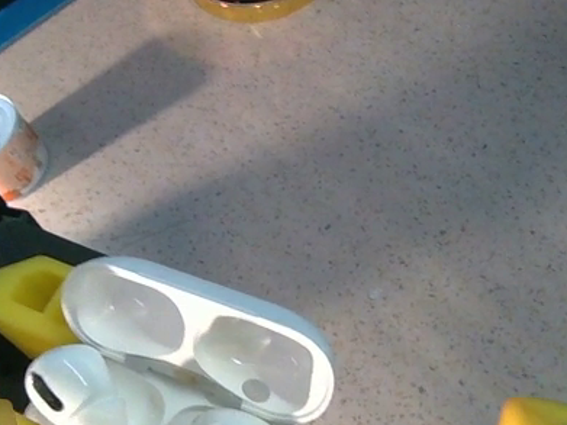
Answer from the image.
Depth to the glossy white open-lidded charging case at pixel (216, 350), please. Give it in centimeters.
Close to 11.2 centimeters.
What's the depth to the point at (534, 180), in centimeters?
It's about 44.5 centimeters away.
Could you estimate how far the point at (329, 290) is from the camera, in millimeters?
I'd say 420 millimeters.
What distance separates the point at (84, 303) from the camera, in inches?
The camera is 4.7 inches from the point at (84, 303).
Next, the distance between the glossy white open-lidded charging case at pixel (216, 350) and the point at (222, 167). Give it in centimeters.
My estimate is 37.8 centimeters.
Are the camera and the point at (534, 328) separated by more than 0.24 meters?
Yes
